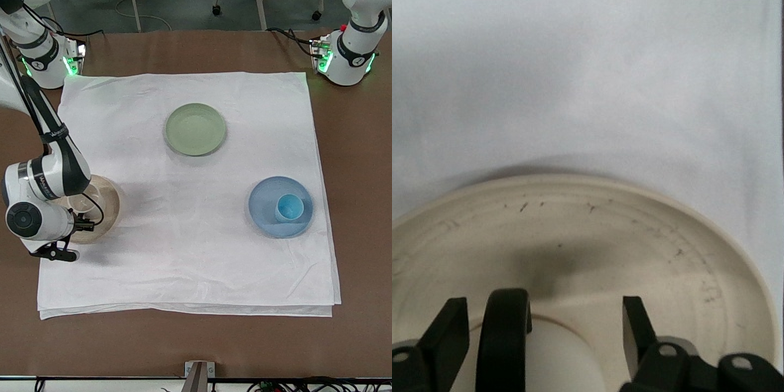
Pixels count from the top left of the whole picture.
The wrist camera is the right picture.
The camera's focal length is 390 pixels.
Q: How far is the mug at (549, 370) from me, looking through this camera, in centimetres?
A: 18
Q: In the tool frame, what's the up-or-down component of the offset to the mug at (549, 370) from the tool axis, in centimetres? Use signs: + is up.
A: -3
